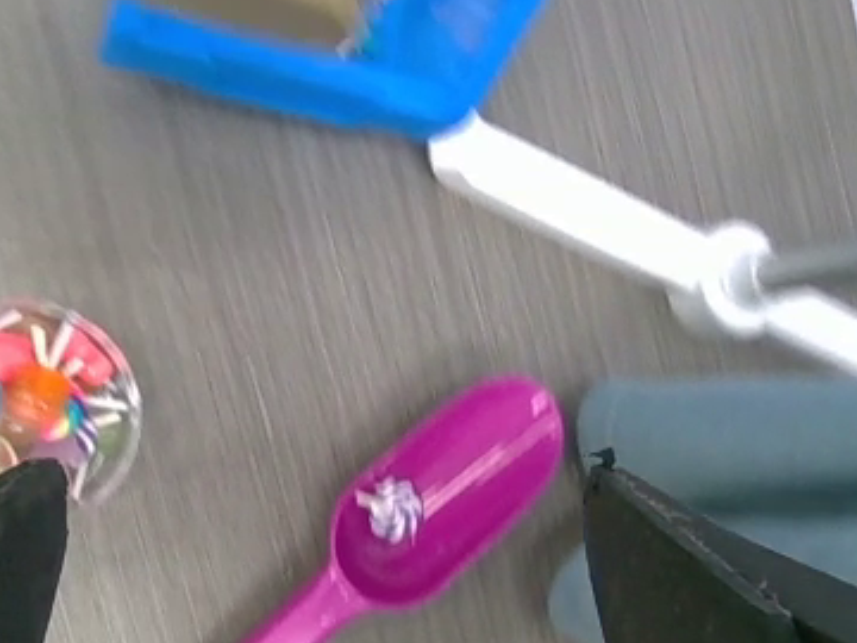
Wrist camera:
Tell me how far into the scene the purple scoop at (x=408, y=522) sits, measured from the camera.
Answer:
423 mm
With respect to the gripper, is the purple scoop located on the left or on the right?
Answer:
right
